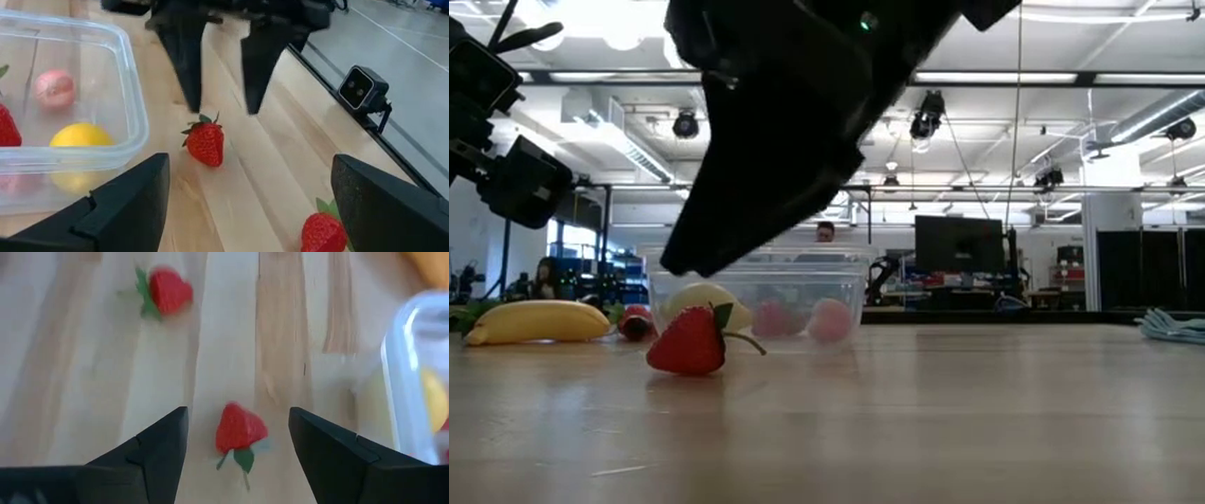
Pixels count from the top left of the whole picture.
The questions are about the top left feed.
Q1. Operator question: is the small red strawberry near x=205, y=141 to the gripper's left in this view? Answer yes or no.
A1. yes

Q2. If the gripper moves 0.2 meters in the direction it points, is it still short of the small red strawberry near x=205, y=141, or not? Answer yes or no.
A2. no

